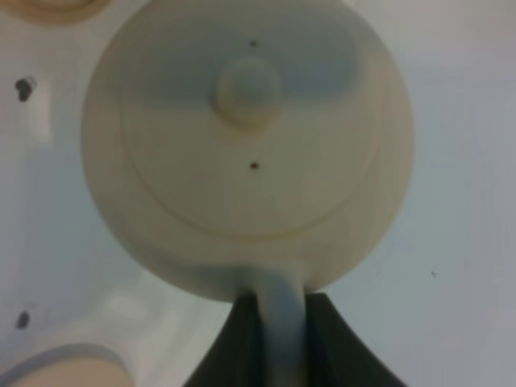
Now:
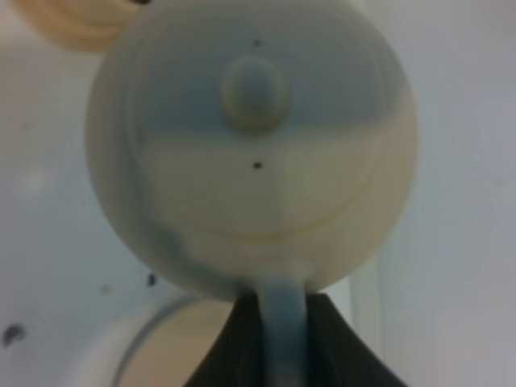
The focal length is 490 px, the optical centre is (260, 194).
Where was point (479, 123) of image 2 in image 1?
[428, 215]
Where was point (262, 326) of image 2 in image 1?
on the gripper
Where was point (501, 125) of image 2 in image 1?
[449, 222]
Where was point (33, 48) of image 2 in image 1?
out of view
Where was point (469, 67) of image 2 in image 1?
[432, 155]
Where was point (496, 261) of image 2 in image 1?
[414, 361]
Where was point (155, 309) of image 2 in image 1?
[21, 359]
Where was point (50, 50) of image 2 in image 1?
out of view
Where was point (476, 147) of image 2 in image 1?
[421, 239]
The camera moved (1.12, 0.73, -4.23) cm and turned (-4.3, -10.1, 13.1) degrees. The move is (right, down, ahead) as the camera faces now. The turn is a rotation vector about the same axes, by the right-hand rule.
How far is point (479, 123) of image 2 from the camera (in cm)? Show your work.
Same point in image 1: (428, 215)
Lens distortion: small
Corrected for the turn = (428, 215) rotated by (4.3, 10.1, -13.1) degrees = (528, 126)
Parallax in x = 528 - 479 = 49 px
Pixels from centre = 528 - 260 = 268 px
Depth = (focal length * move right - pixels from centre * move ahead) / parallax = (490 * 1.12 - 268 * (-4.23)) / 49 = (548.8 - (-1133.64)) / 49 = 1682.44 / 49 = 34.3 cm
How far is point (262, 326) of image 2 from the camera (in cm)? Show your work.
Same point in image 1: it moves with the camera, so can't triangulate
Estimated depth ~ 10.3 cm
